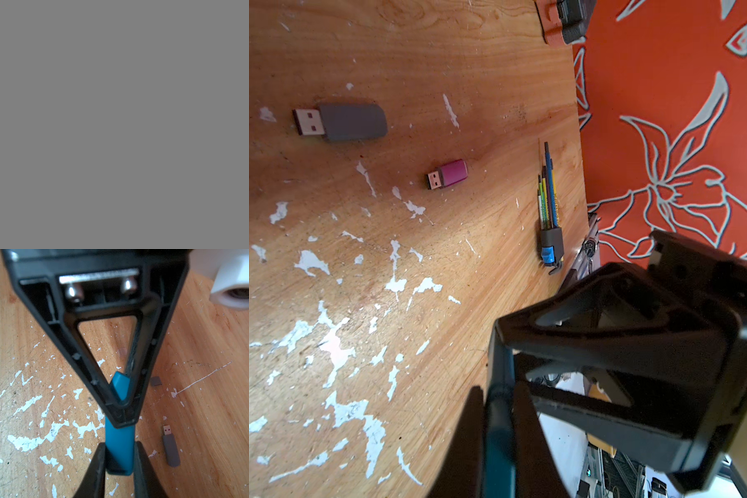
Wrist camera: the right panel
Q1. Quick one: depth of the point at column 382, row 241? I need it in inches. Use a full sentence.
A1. Along the camera's viewing axis, the point at column 382, row 241 is 7.5 inches out.

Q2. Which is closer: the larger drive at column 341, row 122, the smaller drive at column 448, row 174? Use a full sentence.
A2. Comparing the larger drive at column 341, row 122 with the smaller drive at column 448, row 174, the nearer to the camera is the larger drive.

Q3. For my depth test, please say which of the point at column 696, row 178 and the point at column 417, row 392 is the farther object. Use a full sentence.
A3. Of the pair the point at column 696, row 178 and the point at column 417, row 392, the one farther out is the point at column 696, row 178.

